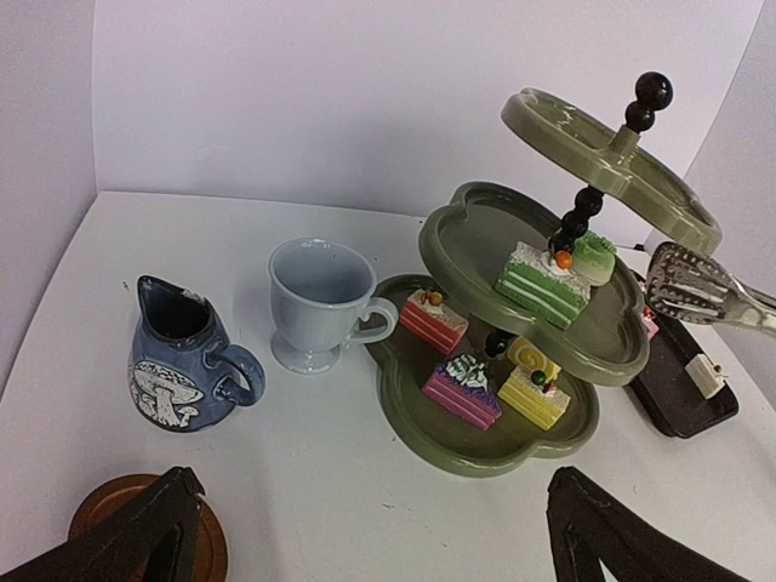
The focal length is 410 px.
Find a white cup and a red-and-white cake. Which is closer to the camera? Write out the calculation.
White cup: at (324, 284), depth: about 36.2 cm
Red-and-white cake: at (427, 315), depth: about 40.8 cm
Comparison: 36.2 < 40.8
Answer: white cup
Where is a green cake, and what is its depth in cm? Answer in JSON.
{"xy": [551, 291], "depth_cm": 27.4}
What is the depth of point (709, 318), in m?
0.213
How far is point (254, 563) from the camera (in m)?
0.223
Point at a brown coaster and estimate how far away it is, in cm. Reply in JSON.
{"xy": [117, 491], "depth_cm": 21.8}
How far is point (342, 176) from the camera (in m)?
0.589
